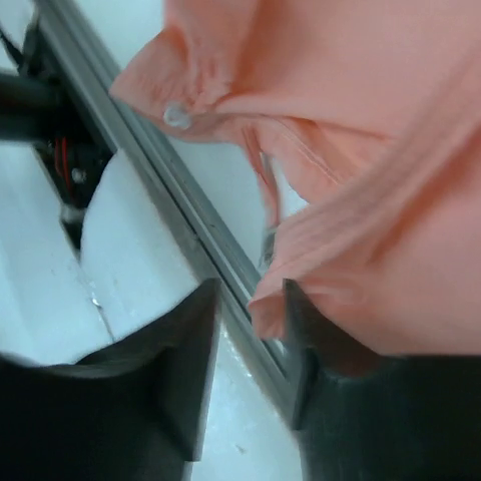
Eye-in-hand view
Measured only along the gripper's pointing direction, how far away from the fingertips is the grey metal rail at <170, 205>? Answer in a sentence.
I'd say 0.117 meters.
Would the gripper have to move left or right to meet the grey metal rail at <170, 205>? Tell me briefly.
Should be left.
